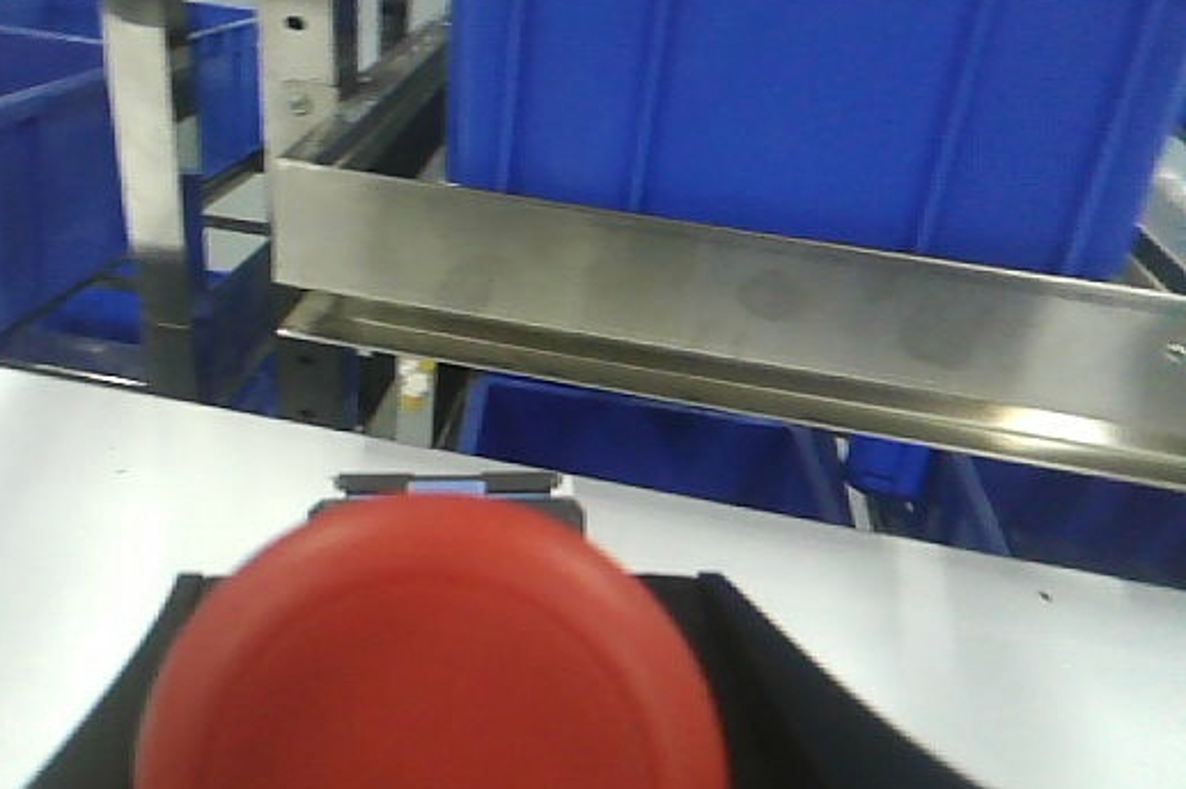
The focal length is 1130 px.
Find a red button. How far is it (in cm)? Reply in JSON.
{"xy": [430, 730], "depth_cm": 7.8}
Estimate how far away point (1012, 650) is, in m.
0.567
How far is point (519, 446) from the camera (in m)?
1.199
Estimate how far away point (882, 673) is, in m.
0.552
